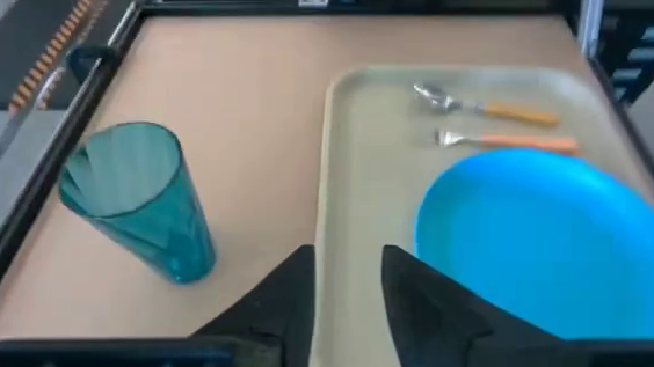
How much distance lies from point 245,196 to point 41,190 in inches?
10.19

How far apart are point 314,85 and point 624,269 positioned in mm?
447

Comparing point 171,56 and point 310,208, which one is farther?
point 171,56

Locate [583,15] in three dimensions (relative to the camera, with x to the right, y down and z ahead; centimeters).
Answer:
(42.4, -27.8, 63.9)

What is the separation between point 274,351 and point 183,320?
1.258 feet

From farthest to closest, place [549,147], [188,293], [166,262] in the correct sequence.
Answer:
1. [549,147]
2. [188,293]
3. [166,262]

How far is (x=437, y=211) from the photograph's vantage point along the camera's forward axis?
435mm

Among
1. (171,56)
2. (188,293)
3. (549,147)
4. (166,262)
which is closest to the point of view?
(166,262)

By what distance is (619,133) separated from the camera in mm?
520

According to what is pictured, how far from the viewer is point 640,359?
3.5 cm

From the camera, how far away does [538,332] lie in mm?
61

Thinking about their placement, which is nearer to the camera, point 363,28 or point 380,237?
point 380,237

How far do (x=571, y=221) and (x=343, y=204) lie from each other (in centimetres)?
25.6

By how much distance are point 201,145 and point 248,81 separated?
0.142 m

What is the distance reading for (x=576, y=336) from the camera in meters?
0.356

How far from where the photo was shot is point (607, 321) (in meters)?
0.359

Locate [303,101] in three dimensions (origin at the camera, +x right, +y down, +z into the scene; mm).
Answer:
(-36, -122, 564)

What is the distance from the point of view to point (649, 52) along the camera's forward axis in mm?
733

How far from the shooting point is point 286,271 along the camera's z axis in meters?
0.085

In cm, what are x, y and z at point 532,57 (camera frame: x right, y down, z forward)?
(33.3, -20.4, 62.3)

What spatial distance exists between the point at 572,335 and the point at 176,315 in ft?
1.291

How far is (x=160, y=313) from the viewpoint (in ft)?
1.279

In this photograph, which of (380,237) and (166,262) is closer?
(166,262)
